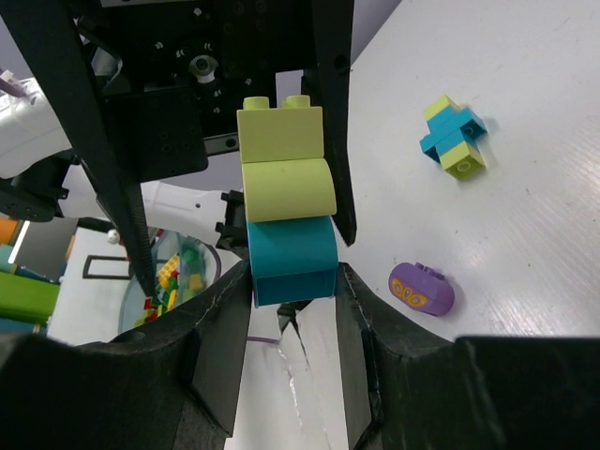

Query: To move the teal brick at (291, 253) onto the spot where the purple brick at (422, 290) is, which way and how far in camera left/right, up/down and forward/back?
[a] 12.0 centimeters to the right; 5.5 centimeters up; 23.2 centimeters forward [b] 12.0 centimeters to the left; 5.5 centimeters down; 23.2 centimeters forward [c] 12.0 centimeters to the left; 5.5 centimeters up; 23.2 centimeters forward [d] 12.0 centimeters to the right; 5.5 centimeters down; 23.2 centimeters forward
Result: [d] 12.0 centimeters to the right; 5.5 centimeters down; 23.2 centimeters forward
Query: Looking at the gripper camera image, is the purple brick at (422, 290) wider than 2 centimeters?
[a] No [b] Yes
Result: [b] Yes
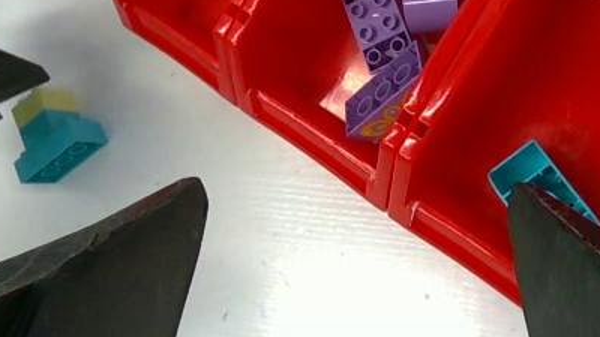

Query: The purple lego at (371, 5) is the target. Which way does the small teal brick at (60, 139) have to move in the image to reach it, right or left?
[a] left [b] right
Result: [b] right
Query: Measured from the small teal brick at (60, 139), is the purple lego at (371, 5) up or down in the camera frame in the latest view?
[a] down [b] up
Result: [b] up
